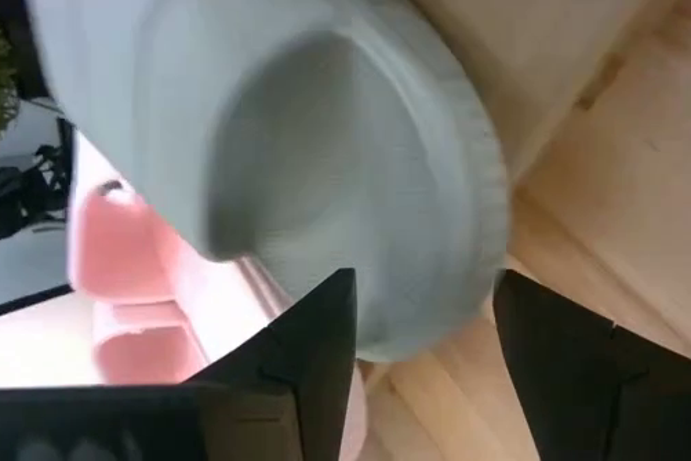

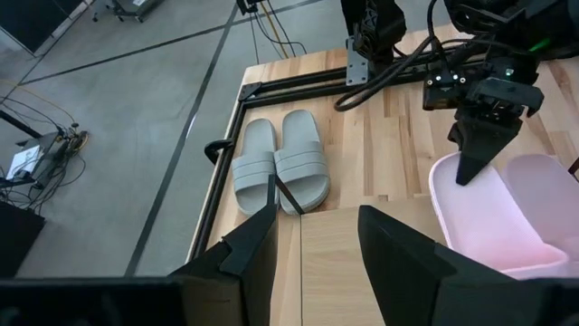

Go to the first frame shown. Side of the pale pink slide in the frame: left.
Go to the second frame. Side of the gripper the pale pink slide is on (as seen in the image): right
